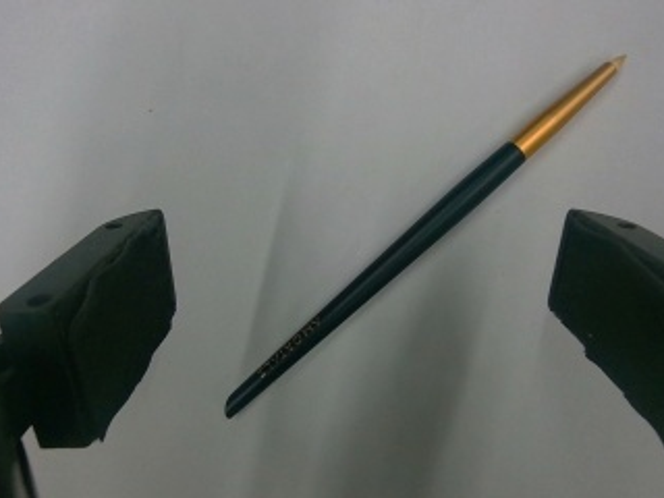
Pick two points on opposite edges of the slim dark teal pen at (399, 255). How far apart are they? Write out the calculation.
Physical span ≈ 15.3 cm
Endpoints: (224, 413), (619, 58)
Span in the image = √((619 - 224)² + (413 - 58)²) = 531 px
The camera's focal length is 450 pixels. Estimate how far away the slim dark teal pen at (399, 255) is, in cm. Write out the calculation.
Distance = focal length · physical span / span in the image = 450 · 15.3 / 531 = 13.0 cm
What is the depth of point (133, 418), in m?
0.14
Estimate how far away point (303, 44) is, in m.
0.13
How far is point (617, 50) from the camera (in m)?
0.13
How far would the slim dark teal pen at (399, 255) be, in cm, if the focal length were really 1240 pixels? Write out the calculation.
Distance = focal length · physical span / span in the image = 1240 · 15.3 / 531 = 35.7 cm
